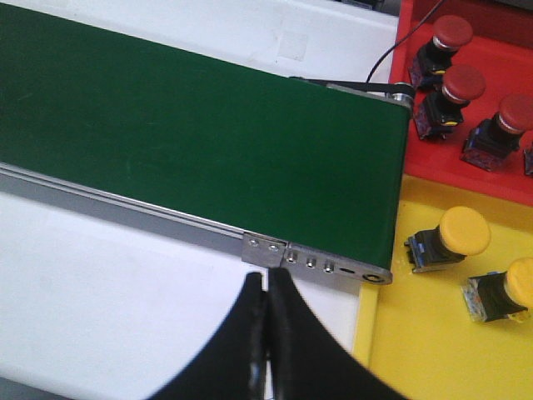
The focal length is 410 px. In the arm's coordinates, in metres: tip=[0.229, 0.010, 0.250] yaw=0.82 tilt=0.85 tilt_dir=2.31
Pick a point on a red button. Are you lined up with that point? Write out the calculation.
Red button: at (463, 81)
Spot straight below the gripper: (247, 372)
Error right in the image ≈ 0.188 m
Error up in the image ≈ 0.230 m
Image right, in the arm's axes = (cos(yaw), sin(yaw)) = (cos(0.82), sin(0.82)) = (0.682, 0.731)
Image up, in the arm's axes = (-sin(yaw), cos(yaw)) = (-0.731, 0.682)
Move = error right × image right + error up × image up = 0.188 × (0.682, 0.731) + 0.230 × (-0.731, 0.682) = (-0.040, 0.294) m
Target = tip + move = (0.229, 0.010) + (-0.040, 0.294) = (0.189, 0.304) m
Length of the move = √((-0.040)² + 0.294²) = 0.297 m
Lined up (within 0.02 m)? 0.297 ≥ 0.02, so no
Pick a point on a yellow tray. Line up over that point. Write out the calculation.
Yellow tray: at (419, 341)
Spot straight below the gripper: (247, 372)
Error right in the image ≈ 0.143 m
Error up in the image ≈ 0.023 m
Image right, in the arm's axes = (cos(yaw), sin(yaw)) = (cos(0.82), sin(0.82)) = (0.682, 0.731)
Image up, in the arm's axes = (-sin(yaw), cos(yaw)) = (-0.731, 0.682)
Move = error right × image right + error up × image up = 0.143 × (0.682, 0.731) + 0.023 × (-0.731, 0.682) = (0.081, 0.120) m
Target = tip + move = (0.229, 0.010) + (0.081, 0.120) = (0.310, 0.130) m
Length of the move = √(0.081² + 0.120²) = 0.145 m
Lined up to begin with (within 0.02 m)? 0.145 ≥ 0.02, so no
